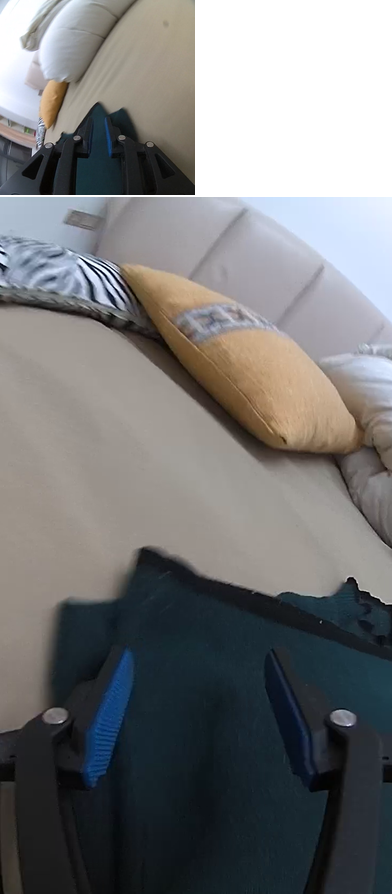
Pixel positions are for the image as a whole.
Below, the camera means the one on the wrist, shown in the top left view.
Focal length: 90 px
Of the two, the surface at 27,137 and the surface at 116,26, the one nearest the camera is the surface at 116,26.
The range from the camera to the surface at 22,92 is 67.1 inches.
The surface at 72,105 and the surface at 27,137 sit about 112.2 inches from each other.
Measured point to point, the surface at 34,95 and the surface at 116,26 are 88.9 inches apart.
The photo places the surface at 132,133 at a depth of 3.7 inches.
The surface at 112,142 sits 2.9 inches from the camera.
